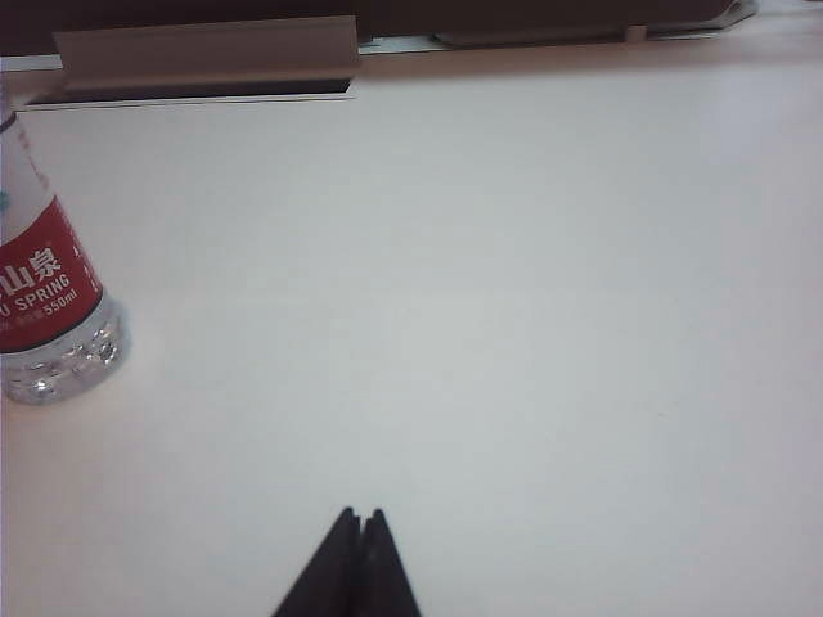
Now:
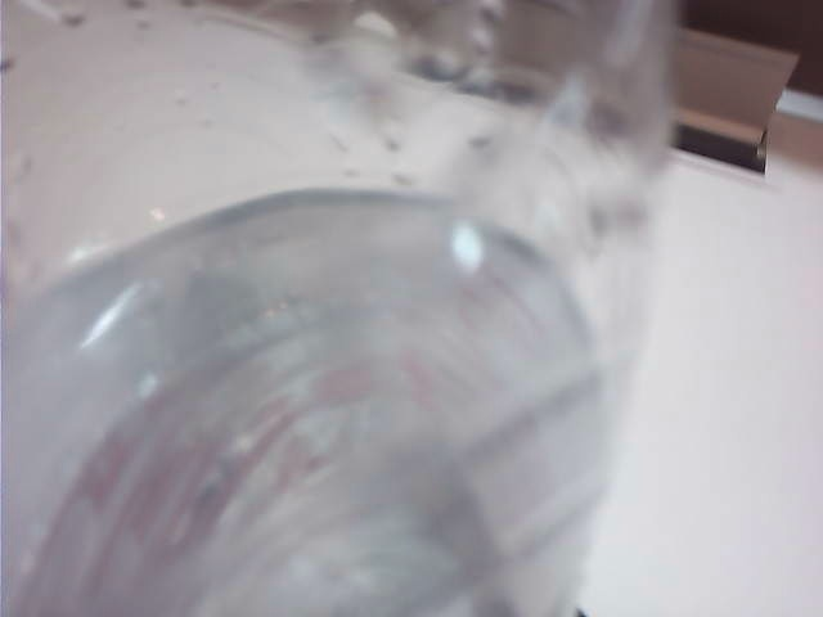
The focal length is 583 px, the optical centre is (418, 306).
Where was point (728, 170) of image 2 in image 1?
[323, 95]
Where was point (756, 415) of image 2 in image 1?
[290, 202]
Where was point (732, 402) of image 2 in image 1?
[278, 200]
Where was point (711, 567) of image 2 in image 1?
[244, 259]
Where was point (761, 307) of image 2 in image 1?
[313, 157]
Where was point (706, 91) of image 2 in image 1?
[312, 52]
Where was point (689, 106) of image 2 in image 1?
[308, 65]
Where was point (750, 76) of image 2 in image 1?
[331, 34]
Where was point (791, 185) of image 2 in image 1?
[361, 92]
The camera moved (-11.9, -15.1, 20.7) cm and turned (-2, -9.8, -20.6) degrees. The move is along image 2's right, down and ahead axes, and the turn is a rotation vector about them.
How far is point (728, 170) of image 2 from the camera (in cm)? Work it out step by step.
Same point in image 1: (323, 95)
Lens distortion: small
Without the rotation = (323, 95) rotated by (2, 9.8, 20.6) degrees = (505, 70)
Disparity in x = 505 − 728 = -223 px
Pixels from centre = 505 − 418 = 87 px
Depth = (focal length × move right − pixels from centre × move ahead) / disparity = (583 × (-11.9) − 87 × 20.7) / (-223) = (-6937.7 − 1800.9) / (-223) = -8738.6 / (-223) = 39.2 cm
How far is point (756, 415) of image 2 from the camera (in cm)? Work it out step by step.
Same point in image 1: (290, 202)
Lens distortion: small
Without the rotation = (290, 202) rotated by (2, 9.8, 20.6) degrees = (437, 163)
Disparity in x = 437 − 756 = -319 px
Pixels from centre = 437 − 418 = 19 px
Depth = (focal length × move right − pixels from centre × move ahead) / disparity = (583 × (-11.9) − 19 × 20.7) / (-319) = (-6937.7 − 393.3) / (-319) = -7331 / (-319) = 23.0 cm
